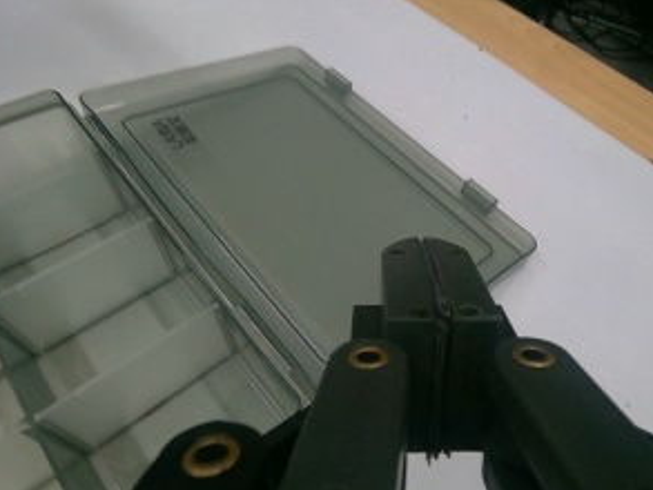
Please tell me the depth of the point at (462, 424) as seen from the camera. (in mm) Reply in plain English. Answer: I'd estimate 76 millimeters.
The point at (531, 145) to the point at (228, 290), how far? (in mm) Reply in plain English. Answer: The distance is about 196 millimeters.
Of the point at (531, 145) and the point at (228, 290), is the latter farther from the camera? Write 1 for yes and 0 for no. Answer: 0
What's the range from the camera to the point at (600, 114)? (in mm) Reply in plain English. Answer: That's 332 millimeters.
